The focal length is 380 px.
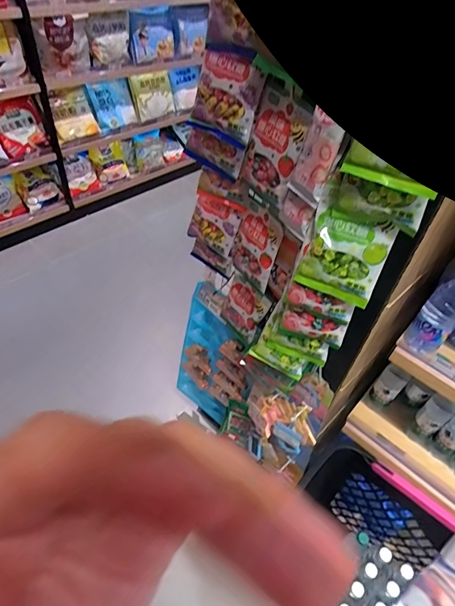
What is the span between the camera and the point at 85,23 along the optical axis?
2146mm

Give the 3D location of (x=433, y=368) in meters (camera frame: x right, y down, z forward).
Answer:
(0.429, 0.137, 0.802)

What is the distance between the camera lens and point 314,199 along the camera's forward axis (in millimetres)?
610

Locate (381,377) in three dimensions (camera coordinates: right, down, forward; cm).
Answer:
(43.5, 21.1, 108.3)

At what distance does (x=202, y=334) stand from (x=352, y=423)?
537mm

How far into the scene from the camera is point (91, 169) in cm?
256.4

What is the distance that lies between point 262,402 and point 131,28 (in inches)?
95.97

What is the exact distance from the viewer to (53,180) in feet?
7.887

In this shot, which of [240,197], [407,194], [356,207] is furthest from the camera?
[240,197]

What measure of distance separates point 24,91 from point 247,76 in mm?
1916

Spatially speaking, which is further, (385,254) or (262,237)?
(262,237)

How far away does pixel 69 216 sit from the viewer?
2.511m

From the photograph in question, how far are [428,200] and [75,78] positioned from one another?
2.412 meters

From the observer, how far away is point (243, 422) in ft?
4.105

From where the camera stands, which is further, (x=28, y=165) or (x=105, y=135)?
(x=105, y=135)

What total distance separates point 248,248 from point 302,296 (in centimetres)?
19.8

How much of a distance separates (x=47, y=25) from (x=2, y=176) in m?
0.815

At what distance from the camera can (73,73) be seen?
2249mm

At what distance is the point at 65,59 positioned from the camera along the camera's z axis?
2174 mm

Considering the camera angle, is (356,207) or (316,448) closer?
(356,207)

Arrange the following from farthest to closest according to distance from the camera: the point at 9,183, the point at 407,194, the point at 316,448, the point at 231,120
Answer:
the point at 9,183 → the point at 316,448 → the point at 231,120 → the point at 407,194

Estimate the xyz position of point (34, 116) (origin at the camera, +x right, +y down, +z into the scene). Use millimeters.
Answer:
(-1090, -1053, 2167)

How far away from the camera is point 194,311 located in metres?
1.239
